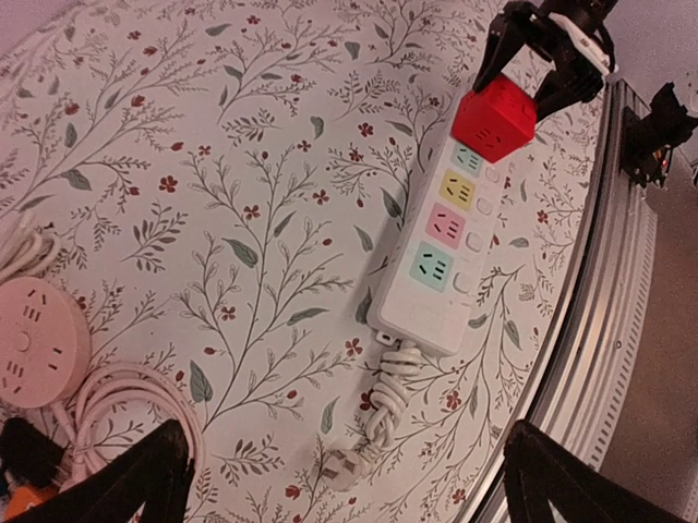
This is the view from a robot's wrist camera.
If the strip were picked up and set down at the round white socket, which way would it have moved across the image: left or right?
left
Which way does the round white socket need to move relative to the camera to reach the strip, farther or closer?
farther
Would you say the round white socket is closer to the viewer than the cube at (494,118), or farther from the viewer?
closer
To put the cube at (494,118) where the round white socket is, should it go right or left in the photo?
left
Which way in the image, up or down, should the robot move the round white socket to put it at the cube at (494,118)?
up
